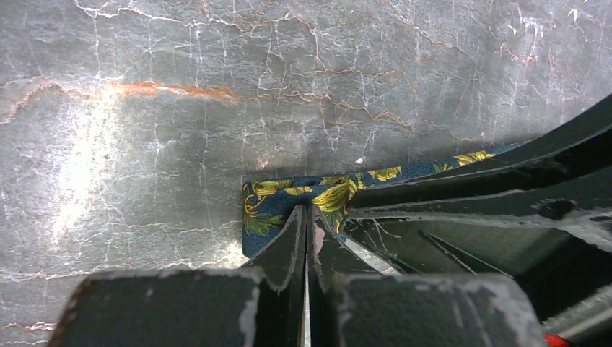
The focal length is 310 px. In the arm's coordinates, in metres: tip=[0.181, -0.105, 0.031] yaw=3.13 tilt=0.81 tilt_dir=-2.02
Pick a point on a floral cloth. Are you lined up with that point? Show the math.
Floral cloth: pixel (273, 196)
Where the gripper would land if lowered vertically: (288, 201)
Error right in the picture: about -0.014 m
Error up in the picture: about 0.007 m
Picture right, in the arm's axes = (cos(yaw), sin(yaw)) = (cos(3.13), sin(3.13)) = (-1.000, 0.012)
Picture up, in the arm's axes = (-sin(yaw), cos(yaw)) = (-0.012, -1.000)
Move = error right * picture right + error up * picture up = -0.014 * (-1.000, 0.012) + 0.007 * (-0.012, -1.000) = (0.014, -0.007) m
Target = tip + move = (0.181, -0.105) + (0.014, -0.007) = (0.195, -0.112) m
Length of the move = sqrt(0.014^2 + (-0.007)^2) = 0.016 m
Lined up (within 0.02 m)? 0.016 < 0.02, so yes
